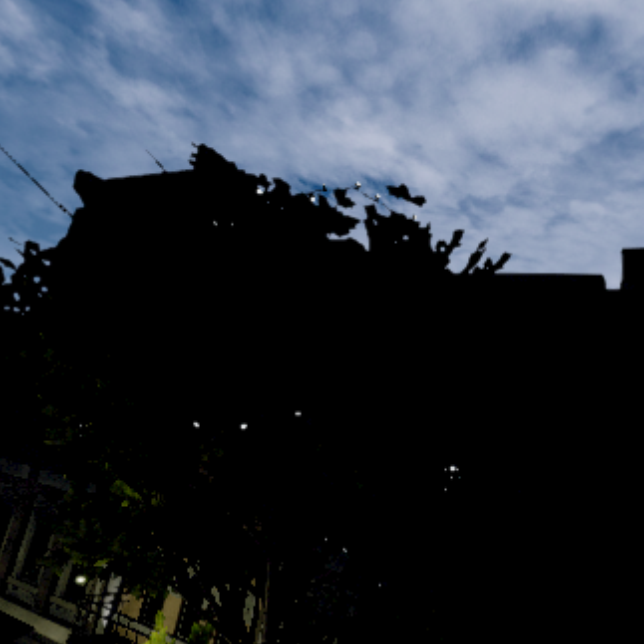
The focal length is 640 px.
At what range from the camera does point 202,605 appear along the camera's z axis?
1250 cm

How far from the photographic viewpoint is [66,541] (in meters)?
5.69

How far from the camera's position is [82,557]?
295 inches

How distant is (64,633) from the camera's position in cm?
1338

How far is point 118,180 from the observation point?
1724cm
